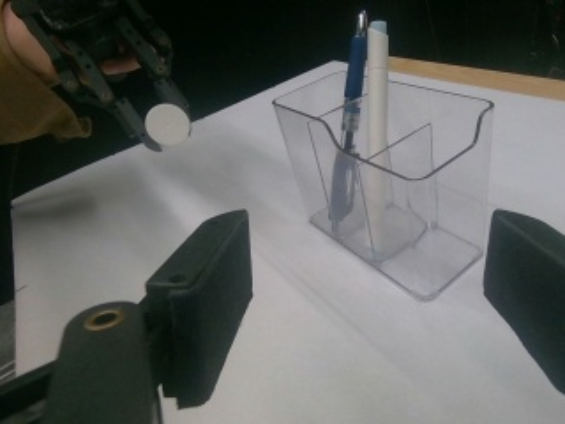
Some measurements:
Prompt: Is there more horizontal room between the small white cap at pixel [168, 122] and the left edge of the photo than between it and the right edge?
Response: No.

Prompt: If the robot was trying to centre the small white cap at pixel [168, 122], did its aim overshoot to the right?
Response: Yes.

